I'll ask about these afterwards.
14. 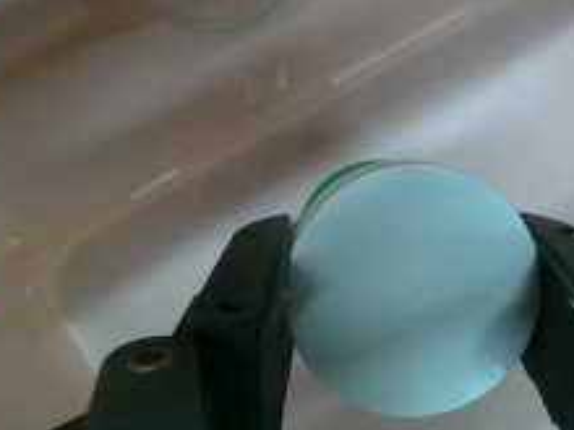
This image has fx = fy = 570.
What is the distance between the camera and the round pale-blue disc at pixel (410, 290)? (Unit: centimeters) 8.7 centimeters.
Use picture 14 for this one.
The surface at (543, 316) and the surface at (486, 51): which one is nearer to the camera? The surface at (543, 316).
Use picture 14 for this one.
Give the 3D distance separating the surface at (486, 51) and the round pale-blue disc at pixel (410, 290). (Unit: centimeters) 10.0 centimeters.
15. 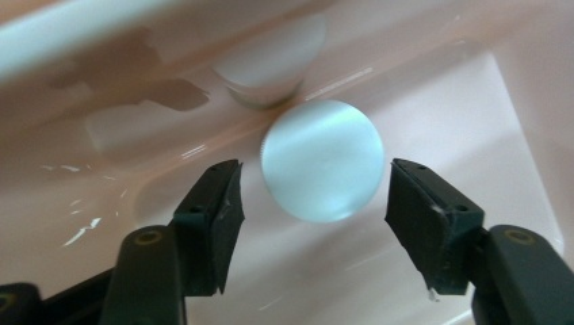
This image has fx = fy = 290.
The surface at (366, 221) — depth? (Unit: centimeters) 15.5 centimeters.
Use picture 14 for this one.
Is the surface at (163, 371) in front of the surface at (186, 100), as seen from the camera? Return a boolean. True
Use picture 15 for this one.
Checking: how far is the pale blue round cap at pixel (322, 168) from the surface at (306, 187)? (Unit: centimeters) 0.8 centimeters.
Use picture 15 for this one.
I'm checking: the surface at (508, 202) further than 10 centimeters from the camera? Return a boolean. True
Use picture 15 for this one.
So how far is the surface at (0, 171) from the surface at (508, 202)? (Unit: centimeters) 25.7 centimeters.
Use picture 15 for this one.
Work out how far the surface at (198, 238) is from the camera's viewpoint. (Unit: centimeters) 7.2 centimeters.
